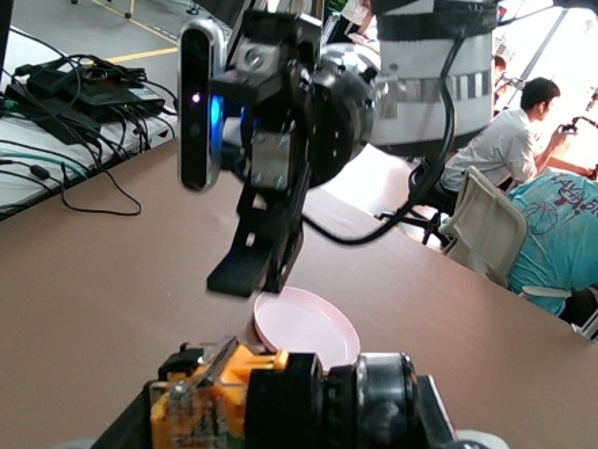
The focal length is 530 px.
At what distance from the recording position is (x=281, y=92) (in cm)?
32.4

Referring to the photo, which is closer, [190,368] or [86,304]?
[190,368]

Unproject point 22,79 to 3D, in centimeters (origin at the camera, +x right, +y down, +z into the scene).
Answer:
(-53.3, -28.1, 102.1)

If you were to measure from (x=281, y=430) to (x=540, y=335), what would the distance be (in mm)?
1264

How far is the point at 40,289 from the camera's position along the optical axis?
688 millimetres

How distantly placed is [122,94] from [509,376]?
3.210 feet

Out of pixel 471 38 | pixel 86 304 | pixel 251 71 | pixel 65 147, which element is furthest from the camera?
pixel 65 147

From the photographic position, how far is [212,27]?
0.314 metres

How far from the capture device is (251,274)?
340 millimetres

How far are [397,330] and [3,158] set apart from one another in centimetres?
73.0

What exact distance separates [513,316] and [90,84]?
1.087 metres

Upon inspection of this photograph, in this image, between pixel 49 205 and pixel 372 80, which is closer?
pixel 372 80

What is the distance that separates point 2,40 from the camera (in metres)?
0.864

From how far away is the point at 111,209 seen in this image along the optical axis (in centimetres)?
90.3

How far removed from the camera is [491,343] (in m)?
1.095

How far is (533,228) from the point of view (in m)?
1.713

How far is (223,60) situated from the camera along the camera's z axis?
1.073 feet

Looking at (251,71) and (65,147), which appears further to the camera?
(65,147)

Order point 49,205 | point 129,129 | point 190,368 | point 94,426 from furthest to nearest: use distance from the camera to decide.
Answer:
point 129,129 > point 49,205 > point 94,426 > point 190,368

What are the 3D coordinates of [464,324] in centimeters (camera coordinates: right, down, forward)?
(35.3, 21.3, 111.1)

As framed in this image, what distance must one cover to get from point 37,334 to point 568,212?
157.8cm

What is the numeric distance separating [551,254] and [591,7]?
1.452m

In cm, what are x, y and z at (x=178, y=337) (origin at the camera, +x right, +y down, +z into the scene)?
(-16.2, 15.1, 72.4)
